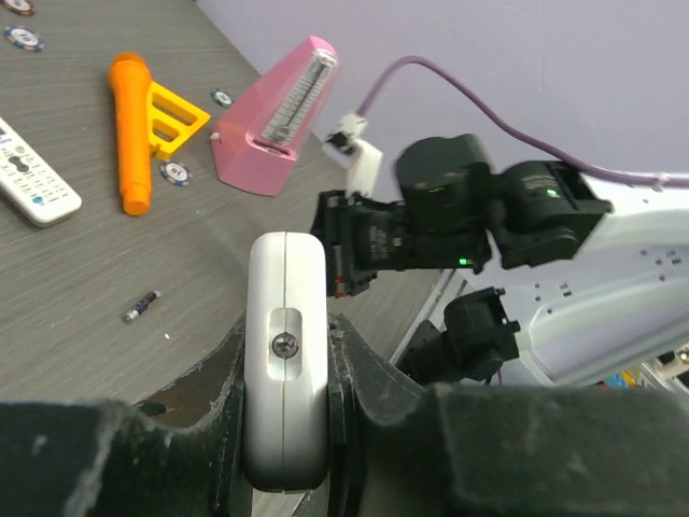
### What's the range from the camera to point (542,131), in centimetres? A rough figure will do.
approx. 74 centimetres

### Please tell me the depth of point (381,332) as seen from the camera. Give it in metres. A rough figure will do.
approx. 0.63 metres

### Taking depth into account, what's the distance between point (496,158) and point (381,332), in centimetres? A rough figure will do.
approx. 36 centimetres

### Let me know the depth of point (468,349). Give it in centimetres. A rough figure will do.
approx. 54 centimetres

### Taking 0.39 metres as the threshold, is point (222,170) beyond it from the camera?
yes

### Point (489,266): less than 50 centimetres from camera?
no

